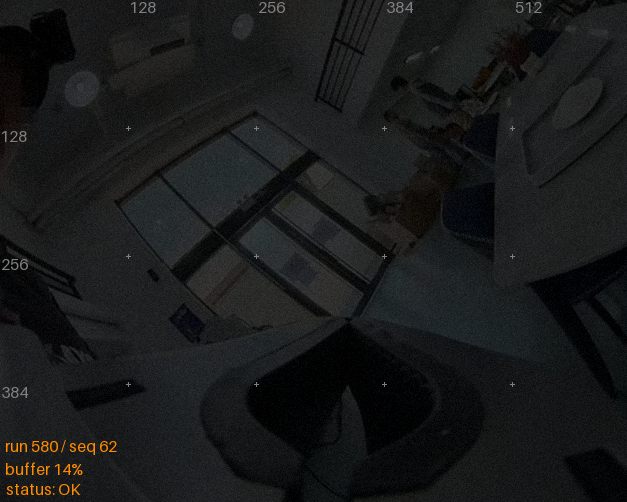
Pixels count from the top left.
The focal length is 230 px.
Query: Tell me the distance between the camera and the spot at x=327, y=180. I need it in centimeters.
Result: 430
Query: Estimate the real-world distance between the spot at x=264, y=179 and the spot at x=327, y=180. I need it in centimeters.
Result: 119
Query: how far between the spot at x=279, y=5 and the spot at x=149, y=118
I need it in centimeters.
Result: 342
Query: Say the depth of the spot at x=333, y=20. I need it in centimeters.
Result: 299
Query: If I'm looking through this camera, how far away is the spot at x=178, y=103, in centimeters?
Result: 350
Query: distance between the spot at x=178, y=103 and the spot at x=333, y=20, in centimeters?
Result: 331
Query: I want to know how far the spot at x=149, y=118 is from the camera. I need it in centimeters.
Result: 328
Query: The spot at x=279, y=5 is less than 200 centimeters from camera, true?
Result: no
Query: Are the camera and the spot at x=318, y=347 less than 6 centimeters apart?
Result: no
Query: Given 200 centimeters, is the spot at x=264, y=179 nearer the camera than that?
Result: no
